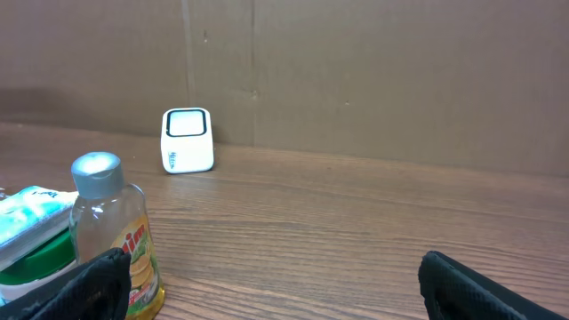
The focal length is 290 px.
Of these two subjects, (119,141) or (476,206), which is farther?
(119,141)

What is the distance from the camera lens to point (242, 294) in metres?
0.298

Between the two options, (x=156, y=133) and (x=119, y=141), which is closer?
(x=119, y=141)

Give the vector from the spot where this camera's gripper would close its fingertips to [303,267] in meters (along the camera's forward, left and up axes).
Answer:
(0.239, -0.025, -0.091)

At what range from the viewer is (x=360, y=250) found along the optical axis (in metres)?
0.363

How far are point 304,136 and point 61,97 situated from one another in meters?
0.603

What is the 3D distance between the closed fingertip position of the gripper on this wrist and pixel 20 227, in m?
0.237

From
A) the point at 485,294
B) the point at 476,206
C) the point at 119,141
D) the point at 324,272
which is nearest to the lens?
the point at 485,294

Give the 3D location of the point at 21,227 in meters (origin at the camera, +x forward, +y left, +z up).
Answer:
(0.220, 0.201, -0.053)

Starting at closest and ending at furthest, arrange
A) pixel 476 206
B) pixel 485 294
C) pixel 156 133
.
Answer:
1. pixel 485 294
2. pixel 476 206
3. pixel 156 133

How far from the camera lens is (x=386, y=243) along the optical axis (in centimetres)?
37.7

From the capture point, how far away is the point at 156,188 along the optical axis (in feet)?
1.560

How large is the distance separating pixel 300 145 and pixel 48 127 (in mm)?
636

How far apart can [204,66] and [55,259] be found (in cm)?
45.6

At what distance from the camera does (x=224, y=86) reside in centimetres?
61.1

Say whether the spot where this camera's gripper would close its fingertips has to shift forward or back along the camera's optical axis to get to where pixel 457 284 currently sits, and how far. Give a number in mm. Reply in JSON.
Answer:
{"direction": "back", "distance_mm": 19}

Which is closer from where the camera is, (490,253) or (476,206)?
(490,253)

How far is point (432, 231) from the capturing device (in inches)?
15.78

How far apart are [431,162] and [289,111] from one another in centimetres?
31.3

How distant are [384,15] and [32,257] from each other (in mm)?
575

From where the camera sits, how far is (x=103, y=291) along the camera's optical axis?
0.266ft

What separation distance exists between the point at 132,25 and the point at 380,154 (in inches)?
23.00

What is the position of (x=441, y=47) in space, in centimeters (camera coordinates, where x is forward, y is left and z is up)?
(50.8, -28.3, 19.8)

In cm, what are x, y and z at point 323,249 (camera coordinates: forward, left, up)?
(36.3, -5.2, -11.4)

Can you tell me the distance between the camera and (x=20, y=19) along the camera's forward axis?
2.095 ft

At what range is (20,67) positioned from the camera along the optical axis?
2.263ft

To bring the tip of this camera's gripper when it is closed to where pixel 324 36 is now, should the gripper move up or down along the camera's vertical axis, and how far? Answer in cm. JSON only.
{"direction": "up", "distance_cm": 26.4}
